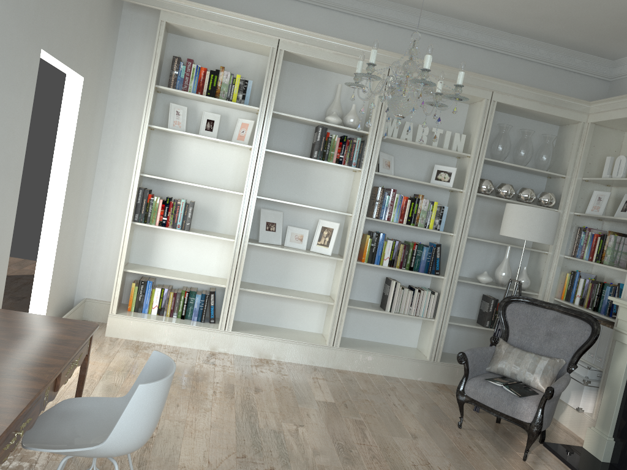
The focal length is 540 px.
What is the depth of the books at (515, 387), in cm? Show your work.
Edge pixels: (486, 379), (538, 393)
True size ≈ 39.2 cm
Size in pixels = √((538 - 486)² + (393 - 379)²) = 54 px
Depth = focal length · true size / size in pixels = 540 · 39.2 / 54 = 392.0 cm
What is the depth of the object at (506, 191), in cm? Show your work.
Edge pixels: (495, 191), (515, 191)
True size ≈ 19.2 cm
Size in pixels = 515 - 495 = 20 px
Depth = focal length · true size / size in pixels = 540 · 19.2 / 20 = 518.4 cm
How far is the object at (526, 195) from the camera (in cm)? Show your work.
Edge pixels: (516, 195), (536, 195)
True size ≈ 18.2 cm
Size in pixels = 536 - 516 = 20 px
Depth = focal length · true size / size in pixels = 540 · 18.2 / 20 = 491.4 cm
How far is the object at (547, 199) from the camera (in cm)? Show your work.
Edge pixels: (537, 200), (555, 200)
True size ≈ 17.5 cm
Size in pixels = 555 - 537 = 18 px
Depth = focal length · true size / size in pixels = 540 · 17.5 / 18 = 525.0 cm
